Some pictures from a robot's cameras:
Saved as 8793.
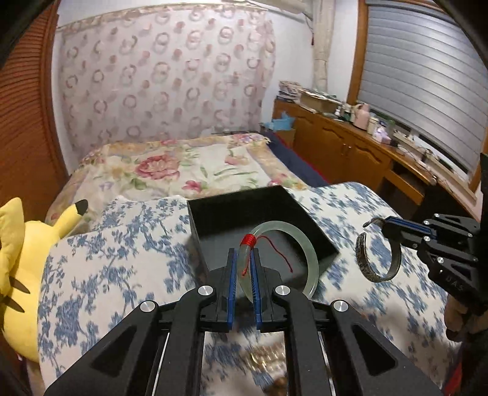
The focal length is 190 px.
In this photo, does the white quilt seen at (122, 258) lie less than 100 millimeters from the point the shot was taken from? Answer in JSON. {"answer": false}
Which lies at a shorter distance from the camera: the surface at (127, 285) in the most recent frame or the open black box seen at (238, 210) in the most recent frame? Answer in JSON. {"answer": "surface at (127, 285) in the most recent frame"}
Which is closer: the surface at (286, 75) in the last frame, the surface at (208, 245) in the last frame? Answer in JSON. {"answer": "surface at (208, 245) in the last frame"}
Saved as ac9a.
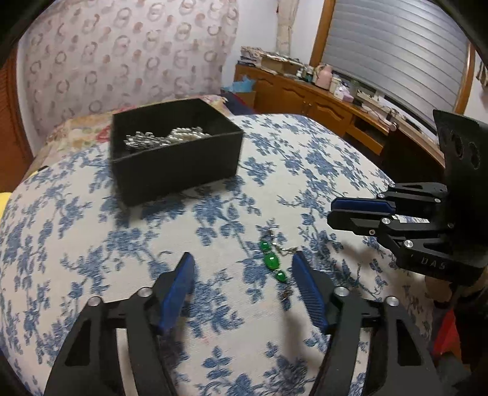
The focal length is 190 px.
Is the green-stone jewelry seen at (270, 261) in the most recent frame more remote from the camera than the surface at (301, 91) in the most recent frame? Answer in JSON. {"answer": false}
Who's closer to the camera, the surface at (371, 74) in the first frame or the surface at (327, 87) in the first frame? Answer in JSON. {"answer": "surface at (371, 74) in the first frame"}
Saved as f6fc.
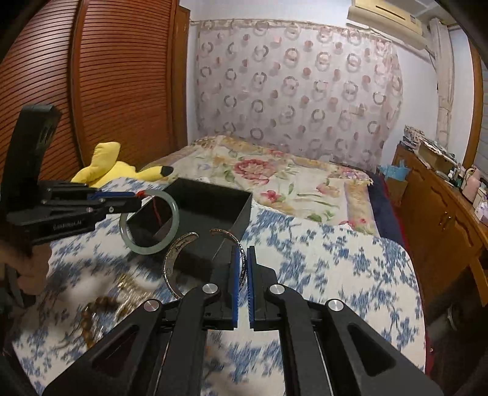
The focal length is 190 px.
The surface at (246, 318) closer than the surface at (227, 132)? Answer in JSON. {"answer": true}
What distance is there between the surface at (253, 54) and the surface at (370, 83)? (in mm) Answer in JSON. {"answer_mm": 1243}
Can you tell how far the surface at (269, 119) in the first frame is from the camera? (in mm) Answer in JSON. {"answer_mm": 2124}
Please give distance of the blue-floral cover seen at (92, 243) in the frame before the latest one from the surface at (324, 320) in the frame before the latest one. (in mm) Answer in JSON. {"answer_mm": 183}
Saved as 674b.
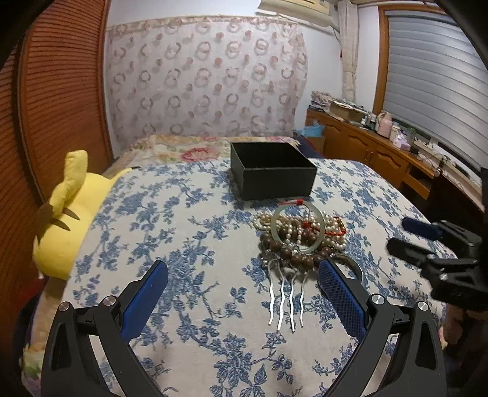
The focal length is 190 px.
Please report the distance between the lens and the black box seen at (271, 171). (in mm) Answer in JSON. {"answer_mm": 278}
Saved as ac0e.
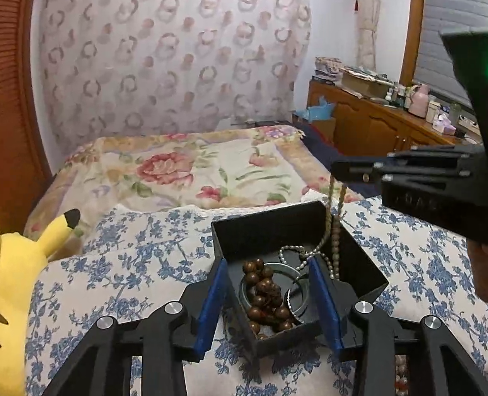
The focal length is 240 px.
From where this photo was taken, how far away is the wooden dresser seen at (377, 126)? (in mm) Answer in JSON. {"answer_mm": 1391}
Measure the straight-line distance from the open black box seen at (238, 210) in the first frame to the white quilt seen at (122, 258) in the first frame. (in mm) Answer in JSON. {"answer_mm": 168}
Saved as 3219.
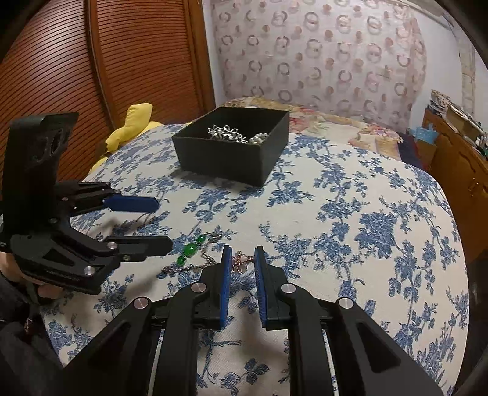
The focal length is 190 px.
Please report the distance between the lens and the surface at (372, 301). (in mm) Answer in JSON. {"answer_mm": 115}
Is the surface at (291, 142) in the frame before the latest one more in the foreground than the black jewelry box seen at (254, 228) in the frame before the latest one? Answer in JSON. {"answer": false}
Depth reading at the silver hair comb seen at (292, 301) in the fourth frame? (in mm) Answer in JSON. {"answer_mm": 173}
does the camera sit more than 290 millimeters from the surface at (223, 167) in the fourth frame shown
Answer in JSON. {"answer": true}
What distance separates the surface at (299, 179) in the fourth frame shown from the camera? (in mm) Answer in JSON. {"answer_mm": 298}
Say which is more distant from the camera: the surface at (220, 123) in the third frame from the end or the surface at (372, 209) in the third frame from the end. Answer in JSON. {"answer": "surface at (220, 123) in the third frame from the end"}
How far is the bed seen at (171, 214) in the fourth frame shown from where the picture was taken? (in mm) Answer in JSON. {"answer_mm": 269}
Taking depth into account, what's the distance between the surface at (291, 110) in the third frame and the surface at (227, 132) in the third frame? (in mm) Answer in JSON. {"answer_mm": 787}
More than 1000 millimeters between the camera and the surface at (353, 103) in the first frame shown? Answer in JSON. {"answer": true}
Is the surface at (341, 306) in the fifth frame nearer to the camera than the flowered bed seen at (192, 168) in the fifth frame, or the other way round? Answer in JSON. {"answer": "surface at (341, 306) in the fifth frame"}
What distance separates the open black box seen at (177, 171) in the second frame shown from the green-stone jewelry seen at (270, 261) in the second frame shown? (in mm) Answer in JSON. {"answer_mm": 115}
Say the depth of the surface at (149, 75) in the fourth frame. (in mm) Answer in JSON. {"answer_mm": 1449}
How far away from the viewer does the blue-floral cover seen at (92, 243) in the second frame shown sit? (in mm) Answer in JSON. {"answer_mm": 126}
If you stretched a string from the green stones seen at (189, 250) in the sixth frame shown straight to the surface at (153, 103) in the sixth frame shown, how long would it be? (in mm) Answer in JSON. {"answer_mm": 1067}
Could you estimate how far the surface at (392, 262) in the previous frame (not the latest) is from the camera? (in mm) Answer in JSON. {"answer_mm": 257}
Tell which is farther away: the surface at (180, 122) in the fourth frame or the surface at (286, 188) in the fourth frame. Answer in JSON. {"answer": "surface at (180, 122) in the fourth frame"}
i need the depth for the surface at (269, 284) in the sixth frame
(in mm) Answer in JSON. {"answer_mm": 84}
